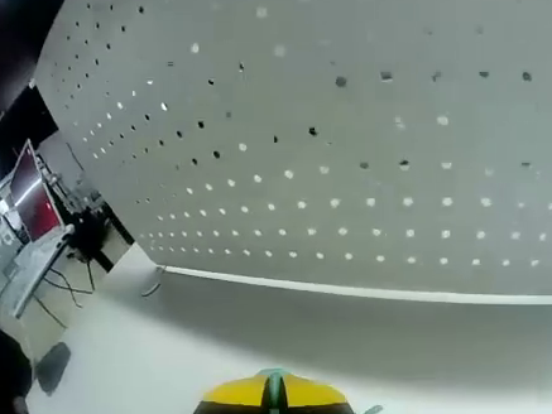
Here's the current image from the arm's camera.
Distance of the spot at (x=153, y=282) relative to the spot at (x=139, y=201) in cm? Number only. 15.8
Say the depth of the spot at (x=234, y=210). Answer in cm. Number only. 23.0
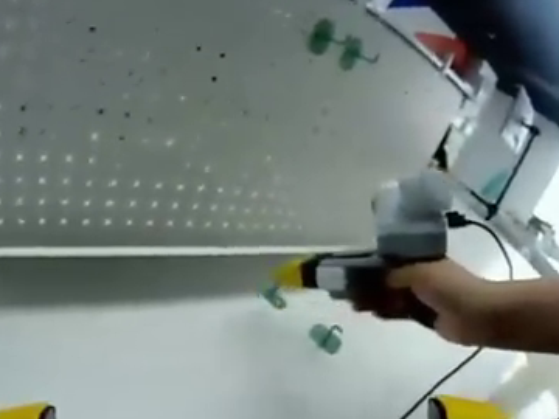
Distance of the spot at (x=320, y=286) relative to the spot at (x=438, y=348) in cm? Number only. 33.5
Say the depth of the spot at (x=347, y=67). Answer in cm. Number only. 38.1
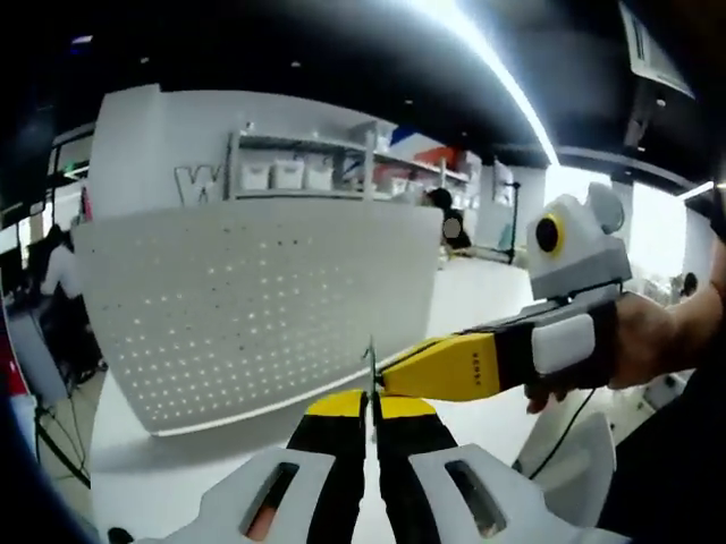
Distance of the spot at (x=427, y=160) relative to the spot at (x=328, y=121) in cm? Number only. 200.7
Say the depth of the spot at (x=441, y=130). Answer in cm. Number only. 349.4
